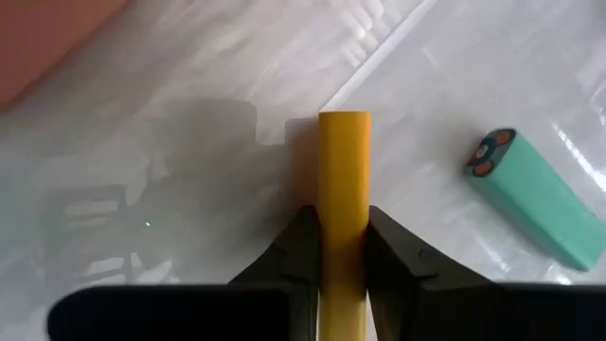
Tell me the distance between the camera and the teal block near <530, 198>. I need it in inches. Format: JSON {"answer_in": 4.8}
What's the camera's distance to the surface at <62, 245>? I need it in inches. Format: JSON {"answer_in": 3.6}
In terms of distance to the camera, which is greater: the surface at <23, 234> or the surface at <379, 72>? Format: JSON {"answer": "surface at <379, 72>"}
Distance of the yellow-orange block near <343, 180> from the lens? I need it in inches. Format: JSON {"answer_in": 3.4}
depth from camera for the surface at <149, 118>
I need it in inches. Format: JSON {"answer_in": 3.7}
